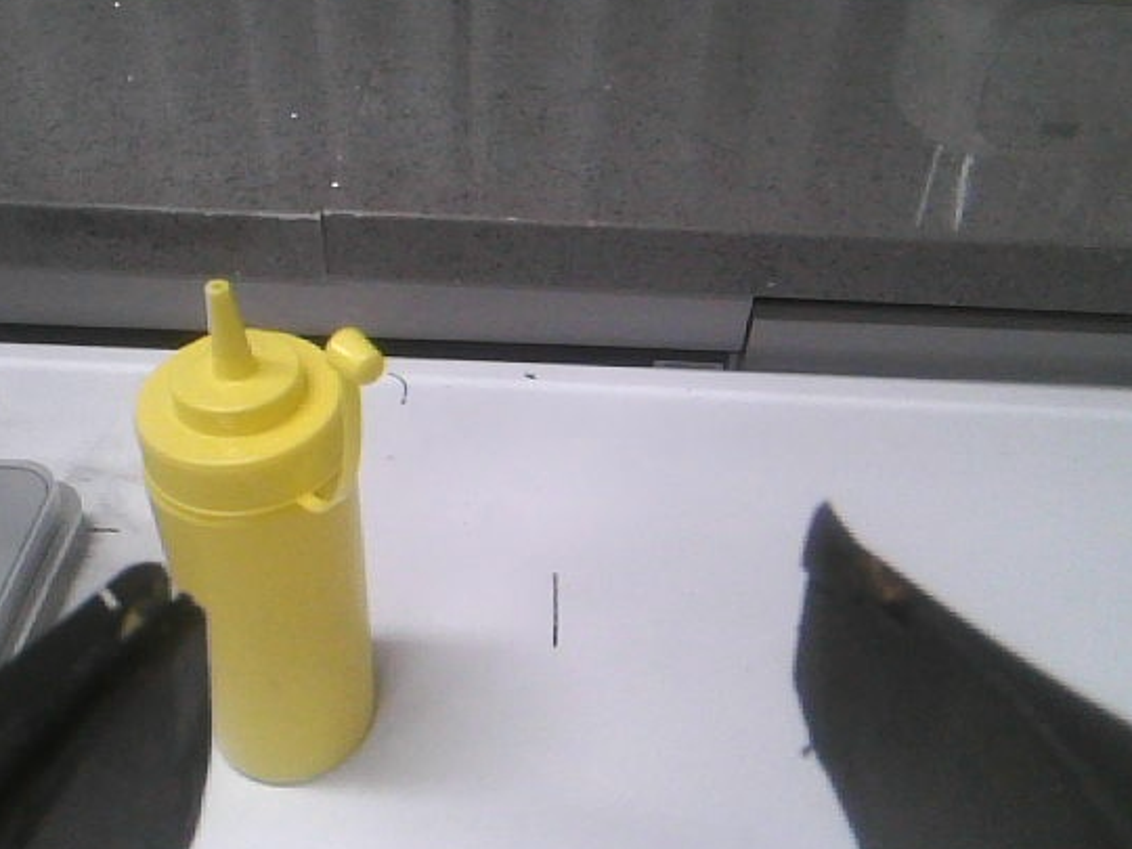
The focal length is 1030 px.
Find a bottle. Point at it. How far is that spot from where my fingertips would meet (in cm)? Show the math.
Where the fingertips would meet: pixel (500, 630), depth ≈ 11.7 cm
Bottle: pixel (250, 414), depth ≈ 28.1 cm
Ahead = object depth − fingertip depth = 28.1 − 11.7 = 16.4 cm
Right of the fingertips ≈ -6.4 cm
Down from the fingertips ≈ -1.4 cm
Straight-line distance = √(ahead² + right² + down²) = √(16.4² + (-6.4)² + (-1.4)²) = 17.7 cm
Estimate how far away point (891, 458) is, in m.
0.512
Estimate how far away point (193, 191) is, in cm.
52.4
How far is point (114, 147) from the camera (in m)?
0.560
